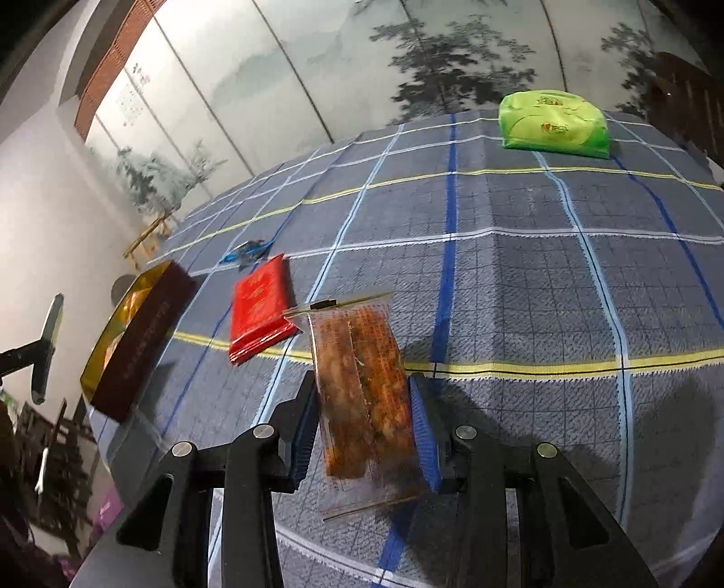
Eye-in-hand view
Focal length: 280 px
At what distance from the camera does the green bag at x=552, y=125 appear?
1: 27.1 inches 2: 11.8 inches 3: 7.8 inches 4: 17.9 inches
3
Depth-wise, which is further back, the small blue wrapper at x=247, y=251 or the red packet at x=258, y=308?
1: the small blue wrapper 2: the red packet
1
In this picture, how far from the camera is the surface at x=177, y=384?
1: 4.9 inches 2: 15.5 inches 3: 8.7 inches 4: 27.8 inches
3
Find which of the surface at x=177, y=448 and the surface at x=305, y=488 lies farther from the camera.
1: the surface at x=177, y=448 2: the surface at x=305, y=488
2
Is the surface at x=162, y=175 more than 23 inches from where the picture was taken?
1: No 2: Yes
2
